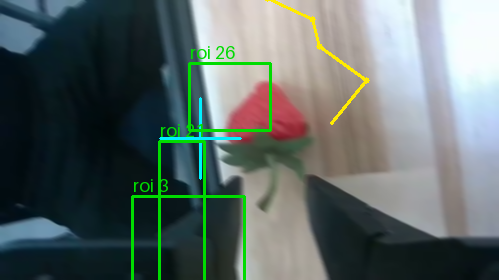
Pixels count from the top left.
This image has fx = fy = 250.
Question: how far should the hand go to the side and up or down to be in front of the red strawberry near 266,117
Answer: Left: 0.5 cm, up: 3.3 cm

